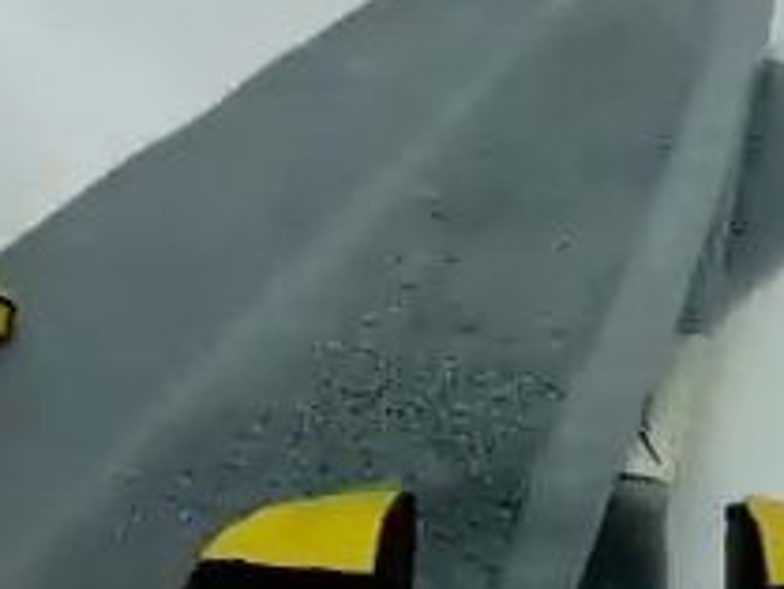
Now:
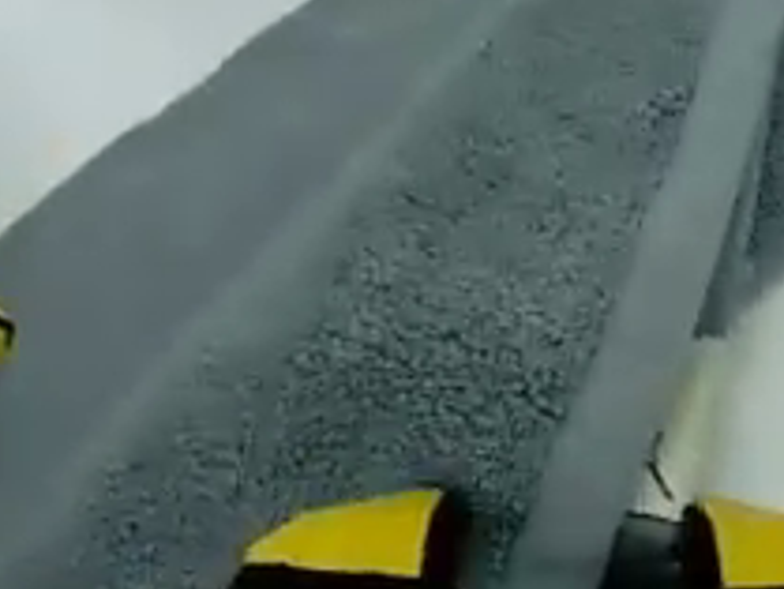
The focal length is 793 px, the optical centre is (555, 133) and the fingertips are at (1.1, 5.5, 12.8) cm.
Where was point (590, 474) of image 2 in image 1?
[578, 473]
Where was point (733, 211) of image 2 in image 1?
[708, 239]
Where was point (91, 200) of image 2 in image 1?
[106, 213]
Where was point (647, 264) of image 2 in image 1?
[632, 286]
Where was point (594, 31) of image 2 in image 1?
[596, 74]
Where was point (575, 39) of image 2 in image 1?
[579, 80]
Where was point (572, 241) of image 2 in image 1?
[571, 261]
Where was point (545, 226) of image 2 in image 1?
[548, 248]
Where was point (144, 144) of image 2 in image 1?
[149, 164]
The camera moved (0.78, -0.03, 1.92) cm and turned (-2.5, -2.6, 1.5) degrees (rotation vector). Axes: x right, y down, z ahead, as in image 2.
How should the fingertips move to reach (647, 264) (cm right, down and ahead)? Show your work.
Same point in image 1: (632, 286)
Lens distortion: too large to triangulate
Depth by eye ≈ 13.4 cm
Right of the camera = (x - centre x) · depth / focal length = (647 - 555) · 13.4 / 793 = 1.6 cm
Down from the camera = (y - centre y) · depth / focal length = (264 - 133) · 13.4 / 793 = 2.2 cm
From the fingertips = (right, down, depth) - fingertips = (1.6, 2.2, 13.4) - (1.1, 5.5, 12.8) = (0.5, -3.3, 0.6) cm
Between the fingers? no
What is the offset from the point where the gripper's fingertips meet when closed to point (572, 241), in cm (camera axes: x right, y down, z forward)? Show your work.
Same point in image 1: (571, 261)
Lens distortion: small
Without the rotation = (571, 261) rotated by (2.5, 2.6, -1.5) degrees = (610, 225)
Parallax in x = 610 - 572 = 38 px
Pixels from centre = 610 - 555 = 55 px
Depth = (focal length · move right - pixels from centre · move ahead) / parallax = (793 · 0.78 - 55 · 1.92) / 38 = (618.54 - 105.6) / 38 = 512.94 / 38 = 13.5 cm
Right of the camera = (x - centre x) · depth / focal length = (572 - 555) · 13.5 / 793 = 0.3 cm
Down from the camera = (y - centre y) · depth / focal length = (241 - 133) · 13.5 / 793 = 1.8 cm
From the fingertips = (right, down, depth) - fingertips = (0.3, 1.8, 13.5) - (1.1, 5.5, 12.8) = (-0.8, -3.7, 0.7) cm
Between the fingers? no
